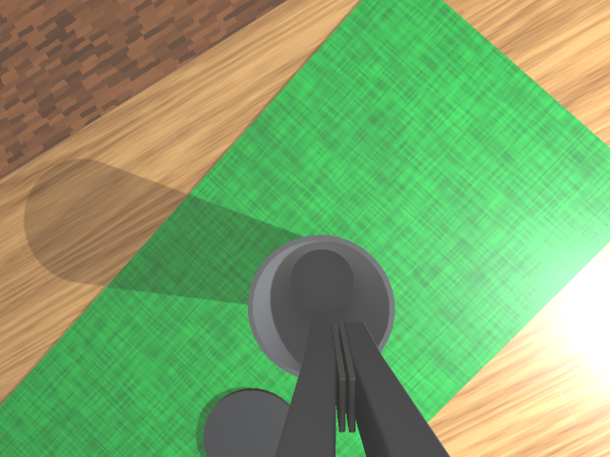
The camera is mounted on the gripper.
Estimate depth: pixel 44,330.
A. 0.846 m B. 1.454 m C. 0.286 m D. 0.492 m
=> C
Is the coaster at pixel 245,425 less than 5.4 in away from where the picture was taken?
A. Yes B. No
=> B
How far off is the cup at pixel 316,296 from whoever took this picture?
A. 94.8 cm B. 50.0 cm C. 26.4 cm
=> C
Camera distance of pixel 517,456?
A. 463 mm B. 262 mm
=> B
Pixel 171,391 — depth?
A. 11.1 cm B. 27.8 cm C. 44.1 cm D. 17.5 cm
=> B
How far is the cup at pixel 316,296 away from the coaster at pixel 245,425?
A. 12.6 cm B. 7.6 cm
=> A
